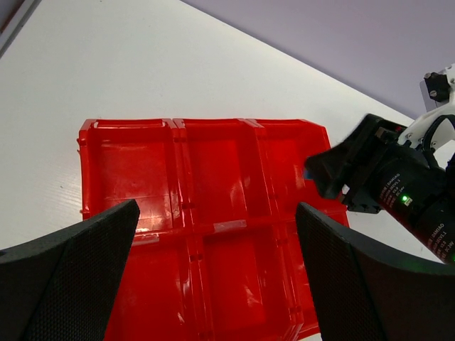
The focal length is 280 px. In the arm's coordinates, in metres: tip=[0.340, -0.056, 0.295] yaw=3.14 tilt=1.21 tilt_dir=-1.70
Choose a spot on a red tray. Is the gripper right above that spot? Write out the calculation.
Red tray: at (215, 269)
Where the gripper would land: (168, 235)
Offset right in the picture ≈ 0.083 m
Offset up in the picture ≈ -0.041 m
Picture right, in the arm's axes = (cos(yaw), sin(yaw)) = (cos(3.14), sin(3.14)) = (-1.000, 0.002)
Picture up, in the arm's axes = (-sin(yaw), cos(yaw)) = (-0.002, -1.000)
Move = offset right × picture right + offset up × picture up = 0.083 × (-1.000, 0.002) + (-0.041) × (-0.002, -1.000) = (-0.083, 0.041) m
New position = tip + move = (0.340, -0.056) + (-0.083, 0.041) = (0.257, -0.015) m
Length of the move = √((-0.083)² + 0.041²) = 0.093 m
Lined up (within 0.02 m)? 0.093 ≥ 0.02, so no
